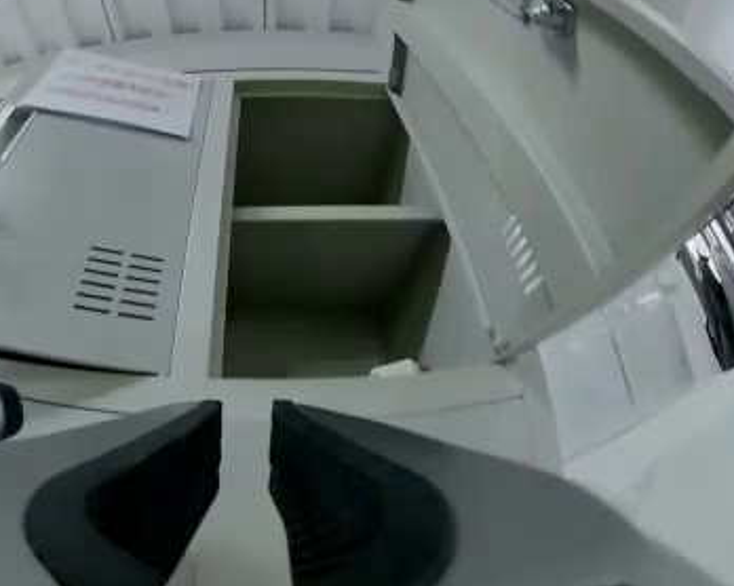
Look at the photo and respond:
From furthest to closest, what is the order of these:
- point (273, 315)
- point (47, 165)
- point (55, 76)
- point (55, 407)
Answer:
point (273, 315) → point (55, 76) → point (47, 165) → point (55, 407)

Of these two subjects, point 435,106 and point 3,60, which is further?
point 3,60

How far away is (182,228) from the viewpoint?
25.6 centimetres

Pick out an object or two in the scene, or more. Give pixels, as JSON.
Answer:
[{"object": "locker door", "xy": [593, 157]}]

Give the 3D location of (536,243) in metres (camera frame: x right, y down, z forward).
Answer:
(0.126, -0.033, 0.238)

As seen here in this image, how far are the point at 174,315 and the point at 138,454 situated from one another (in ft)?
0.636

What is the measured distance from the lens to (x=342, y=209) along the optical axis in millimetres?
387

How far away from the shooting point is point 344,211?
387 mm

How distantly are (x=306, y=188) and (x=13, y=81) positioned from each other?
1591 millimetres

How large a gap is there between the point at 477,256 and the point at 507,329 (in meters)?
0.079

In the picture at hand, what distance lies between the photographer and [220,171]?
299mm

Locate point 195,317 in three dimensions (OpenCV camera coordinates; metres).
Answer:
(-0.135, 0.023, 0.230)

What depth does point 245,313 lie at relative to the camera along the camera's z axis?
58.6 centimetres

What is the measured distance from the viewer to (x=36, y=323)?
6.00 inches

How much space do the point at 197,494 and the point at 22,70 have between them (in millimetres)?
1926

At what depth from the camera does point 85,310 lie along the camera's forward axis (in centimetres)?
18.0

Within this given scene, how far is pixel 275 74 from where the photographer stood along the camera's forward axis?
0.406 meters

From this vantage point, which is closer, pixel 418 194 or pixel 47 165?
pixel 47 165
